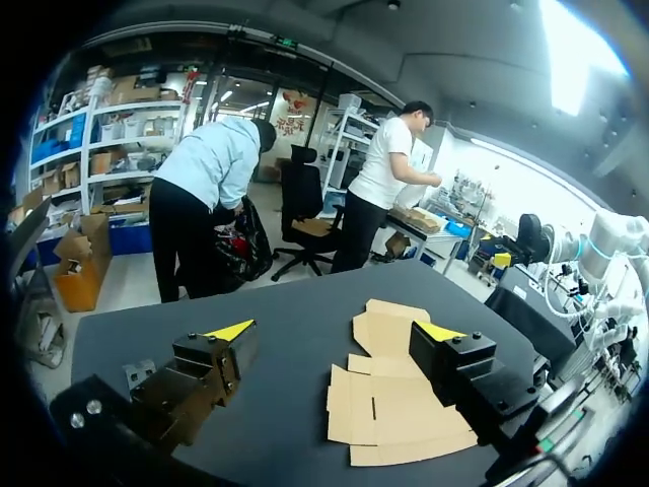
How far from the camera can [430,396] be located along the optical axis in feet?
1.01

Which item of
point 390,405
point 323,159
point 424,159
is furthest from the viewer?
point 424,159

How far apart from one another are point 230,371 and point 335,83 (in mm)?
3698

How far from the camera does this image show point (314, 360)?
0.35 m

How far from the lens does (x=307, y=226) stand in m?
1.74

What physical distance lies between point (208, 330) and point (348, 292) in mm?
363

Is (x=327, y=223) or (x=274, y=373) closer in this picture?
(x=274, y=373)

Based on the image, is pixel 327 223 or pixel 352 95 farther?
pixel 352 95

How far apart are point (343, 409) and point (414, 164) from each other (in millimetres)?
4211

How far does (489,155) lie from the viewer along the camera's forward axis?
3.41 metres

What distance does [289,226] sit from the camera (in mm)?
1647

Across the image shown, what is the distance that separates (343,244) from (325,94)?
8.746ft

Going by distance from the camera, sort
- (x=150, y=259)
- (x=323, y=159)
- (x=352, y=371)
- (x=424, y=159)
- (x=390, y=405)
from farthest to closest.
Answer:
(x=424, y=159), (x=323, y=159), (x=150, y=259), (x=352, y=371), (x=390, y=405)

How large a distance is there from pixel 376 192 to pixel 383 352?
100.8cm

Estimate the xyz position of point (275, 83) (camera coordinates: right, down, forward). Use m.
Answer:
(-0.774, -2.216, 2.119)

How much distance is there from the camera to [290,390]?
0.28 meters

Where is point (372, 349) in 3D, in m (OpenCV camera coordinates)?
(0.080, 0.203, 0.400)

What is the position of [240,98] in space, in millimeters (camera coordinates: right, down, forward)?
(-1588, -2596, 2720)

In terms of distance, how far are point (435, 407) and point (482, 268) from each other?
3.75 meters

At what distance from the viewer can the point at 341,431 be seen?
22.4cm

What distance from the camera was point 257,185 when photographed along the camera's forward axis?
14.106 ft

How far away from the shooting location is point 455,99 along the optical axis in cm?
307.8
